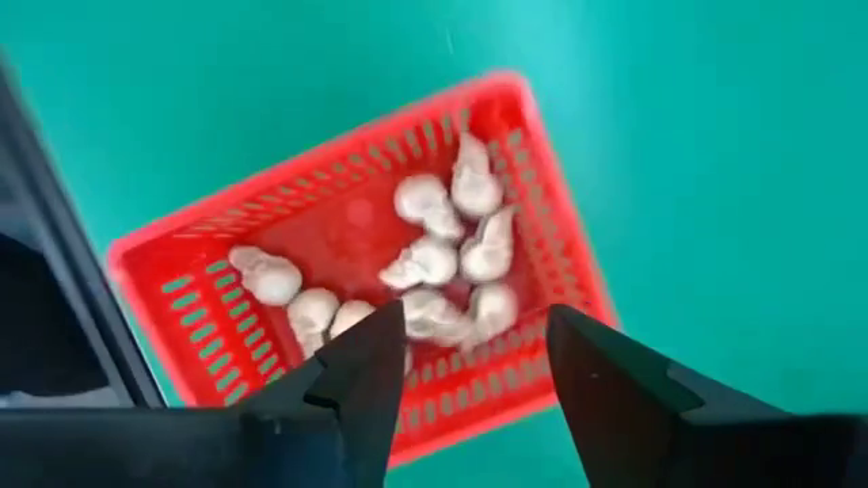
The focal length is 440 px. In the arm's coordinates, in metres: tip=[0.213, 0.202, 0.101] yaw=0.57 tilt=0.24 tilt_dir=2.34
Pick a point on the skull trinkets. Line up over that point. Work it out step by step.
Skull trinkets: at (431, 260)
Spot straight below the gripper: (474, 273)
Gap right in the image: about -0.016 m
Gap up in the image: about 0.006 m
Image right, in the arm's axes = (cos(yaw), sin(yaw)) = (cos(0.57), sin(0.57)) = (0.842, 0.540)
Image up, in the arm's axes = (-sin(yaw), cos(yaw)) = (-0.540, 0.842)
Move = gap right * image right + gap up * image up = -0.016 * (0.842, 0.540) + 0.006 * (-0.540, 0.842) = (-0.017, -0.004) m
Goal = tip + move = (0.213, 0.202) + (-0.017, -0.004) = (0.196, 0.198) m
Distance to move = sqrt((-0.017)^2 + (-0.004)^2) = 0.017 m
Lined up to begin with (within 0.02 m)? 0.017 < 0.02, so yes
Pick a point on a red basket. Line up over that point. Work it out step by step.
Red basket: at (326, 163)
Spot straight below the gripper: (474, 273)
Gap right in the image: about -0.046 m
Gap up in the image: about 0.040 m
Image right, in the arm's axes = (cos(yaw), sin(yaw)) = (cos(0.57), sin(0.57)) = (0.842, 0.540)
Image up, in the arm's axes = (-sin(yaw), cos(yaw)) = (-0.540, 0.842)
Move = gap right * image right + gap up * image up = -0.046 * (0.842, 0.540) + 0.040 * (-0.540, 0.842) = (-0.060, 0.009) m
Goal = tip + move = (0.213, 0.202) + (-0.060, 0.009) = (0.153, 0.211) m
Distance to move = sqrt((-0.060)^2 + 0.009^2) = 0.061 m
Lined up to begin with (within 0.02 m)? 0.061 >= 0.02, so no
